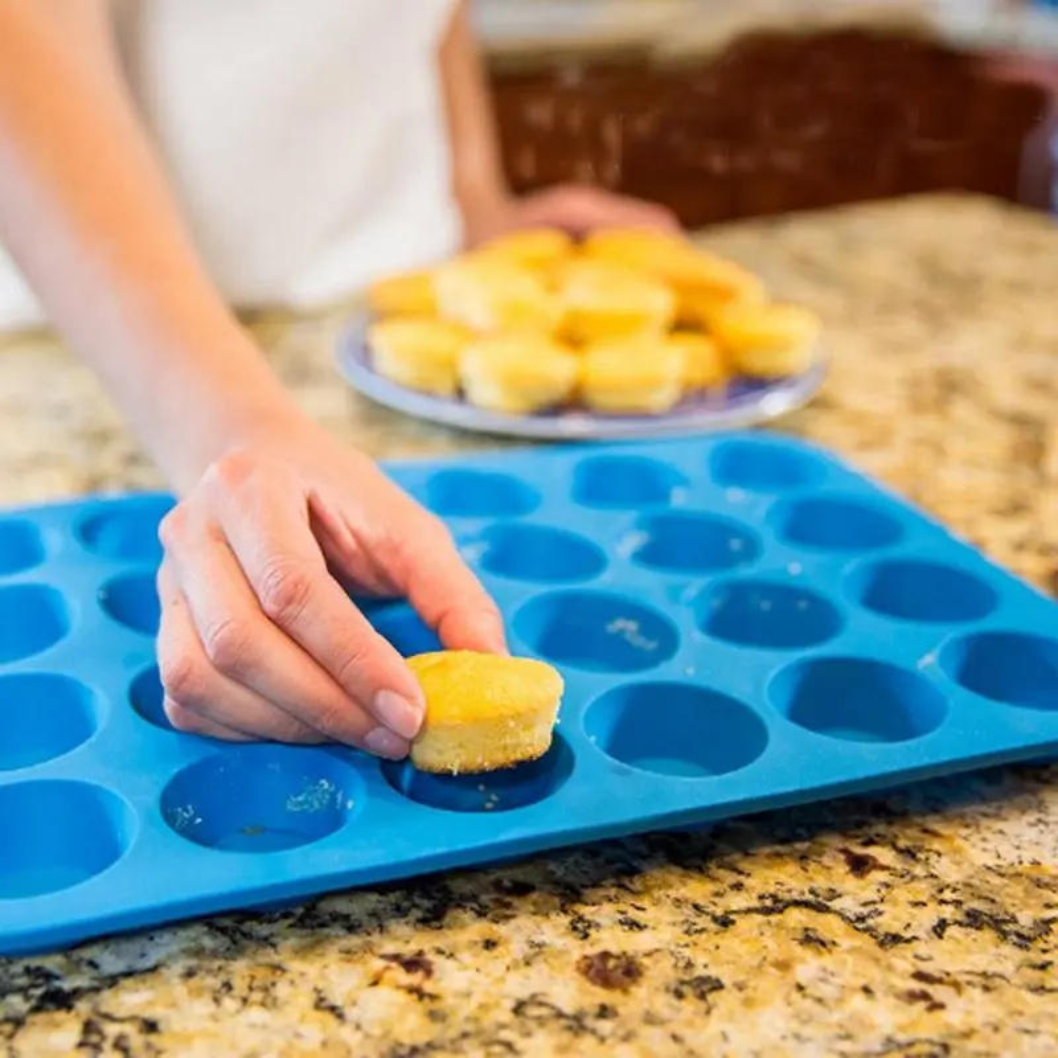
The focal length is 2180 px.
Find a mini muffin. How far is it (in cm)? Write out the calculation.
Location: (483, 710)
Edges: (423, 721), (561, 697)
Apparent size = √((561 − 423)² + (721 − 697)²) = 140 px
True size ≈ 3.9 cm
Distance = focal length × true size ÷ apparent size = 2180 × 3.9 ÷ 140 = 60.7 cm
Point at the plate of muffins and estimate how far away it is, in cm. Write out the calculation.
Location: (585, 340)
Edges: (343, 336), (819, 344)
Apparent size = √((819 − 343)² + (344 − 336)²) = 476 px
True size ≈ 20.5 cm
Distance = focal length × true size ÷ apparent size = 2180 × 20.5 ÷ 476 = 93.9 cm
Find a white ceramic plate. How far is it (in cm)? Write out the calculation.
Location: (568, 419)
Edges: (349, 384), (802, 404)
Apparent size = √((802 − 349)² + (404 − 384)²) = 453 px
True size ≈ 18.7 cm
Distance = focal length × true size ÷ apparent size = 2180 × 18.7 ÷ 453 = 90.0 cm
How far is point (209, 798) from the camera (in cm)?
60.9
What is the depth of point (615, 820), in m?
0.577
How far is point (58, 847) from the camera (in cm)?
60.0
